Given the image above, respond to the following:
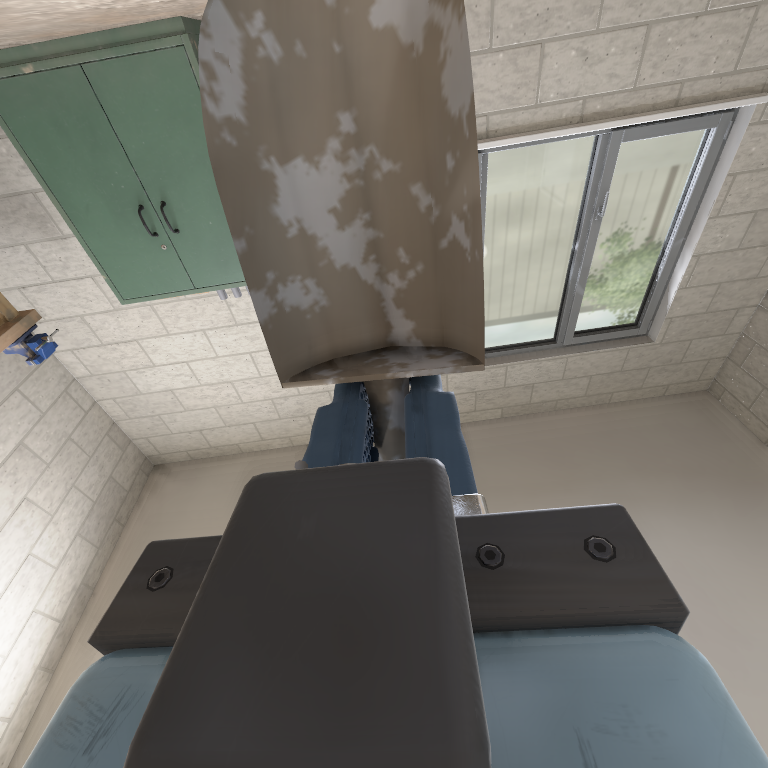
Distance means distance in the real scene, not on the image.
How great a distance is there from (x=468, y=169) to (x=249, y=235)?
0.231 ft

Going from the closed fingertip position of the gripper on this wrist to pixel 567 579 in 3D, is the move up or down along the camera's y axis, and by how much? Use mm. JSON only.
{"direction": "down", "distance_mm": 30}

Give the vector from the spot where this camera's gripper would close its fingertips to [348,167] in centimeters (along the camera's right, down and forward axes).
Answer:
(-1.6, -7.6, -2.9)

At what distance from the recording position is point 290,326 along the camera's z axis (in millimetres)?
137

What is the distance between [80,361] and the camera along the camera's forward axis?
8.292 ft

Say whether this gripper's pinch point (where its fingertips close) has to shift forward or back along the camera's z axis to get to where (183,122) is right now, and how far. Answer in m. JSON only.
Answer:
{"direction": "forward", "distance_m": 1.180}

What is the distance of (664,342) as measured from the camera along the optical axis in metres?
2.734

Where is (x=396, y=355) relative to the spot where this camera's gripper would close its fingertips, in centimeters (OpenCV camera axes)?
(0.1, -1.2, -1.7)

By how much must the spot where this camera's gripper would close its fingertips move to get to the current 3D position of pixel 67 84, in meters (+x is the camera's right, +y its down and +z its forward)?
(-1.062, -1.003, 1.093)

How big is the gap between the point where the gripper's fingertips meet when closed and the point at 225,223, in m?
1.704

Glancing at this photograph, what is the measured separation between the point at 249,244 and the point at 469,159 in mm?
72

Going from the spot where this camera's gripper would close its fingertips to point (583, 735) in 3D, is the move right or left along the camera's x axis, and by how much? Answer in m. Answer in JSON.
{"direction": "right", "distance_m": 0.020}

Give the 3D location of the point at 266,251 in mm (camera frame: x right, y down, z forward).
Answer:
(-40, -45, 127)

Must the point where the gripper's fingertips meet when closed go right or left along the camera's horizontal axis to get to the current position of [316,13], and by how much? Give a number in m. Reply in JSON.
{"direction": "left", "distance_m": 0.024}

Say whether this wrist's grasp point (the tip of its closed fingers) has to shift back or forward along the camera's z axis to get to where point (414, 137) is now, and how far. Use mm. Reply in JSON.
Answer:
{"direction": "back", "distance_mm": 40}

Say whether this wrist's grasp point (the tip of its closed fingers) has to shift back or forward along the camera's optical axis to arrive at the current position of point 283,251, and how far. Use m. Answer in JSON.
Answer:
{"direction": "back", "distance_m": 0.027}

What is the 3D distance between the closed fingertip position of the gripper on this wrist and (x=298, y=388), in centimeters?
272.9

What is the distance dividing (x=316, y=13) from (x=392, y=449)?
0.468ft

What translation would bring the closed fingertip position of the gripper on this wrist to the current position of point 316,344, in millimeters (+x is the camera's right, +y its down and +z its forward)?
(-30, -16, -12)

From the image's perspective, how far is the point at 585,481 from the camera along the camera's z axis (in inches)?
103.81
